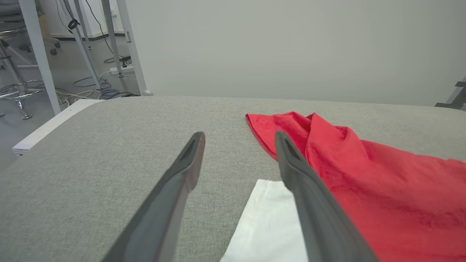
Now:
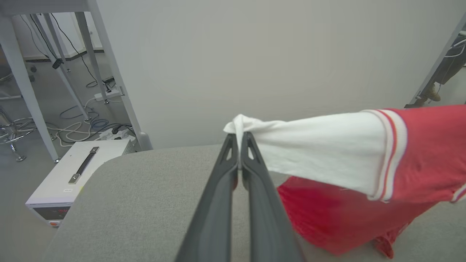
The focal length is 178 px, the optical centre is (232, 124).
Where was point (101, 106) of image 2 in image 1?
[114, 78]
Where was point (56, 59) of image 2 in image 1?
[73, 18]
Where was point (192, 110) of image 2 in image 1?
[204, 66]
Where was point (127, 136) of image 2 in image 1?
hidden
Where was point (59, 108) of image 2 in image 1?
[74, 78]
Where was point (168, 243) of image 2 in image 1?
[144, 178]
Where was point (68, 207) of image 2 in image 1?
hidden
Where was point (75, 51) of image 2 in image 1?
[100, 32]
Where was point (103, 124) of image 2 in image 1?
[114, 94]
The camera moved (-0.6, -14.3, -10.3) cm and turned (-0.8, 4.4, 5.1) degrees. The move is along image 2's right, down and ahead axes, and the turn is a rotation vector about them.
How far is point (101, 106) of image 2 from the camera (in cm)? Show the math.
In image 1: (114, 78)
Lens distortion: small
Corrected for the turn = (114, 78) rotated by (0.8, -4.4, -5.1) degrees = (89, 85)
Shift in y = 85 - 106 = -21 px
Pixels from centre = 85 - 124 = -39 px
Depth = (focal length · move down - pixels from centre · move ahead) / shift = (178 · (-14.3) - (-39) · (-10.3)) / (-21) = (-2545.4 - 401.7) / (-21) = -2947.1 / (-21) = 140.3 cm
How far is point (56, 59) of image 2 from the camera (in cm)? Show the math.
In image 1: (73, 18)
Lens distortion: too large to triangulate
Estimated depth ≈ 95.0 cm
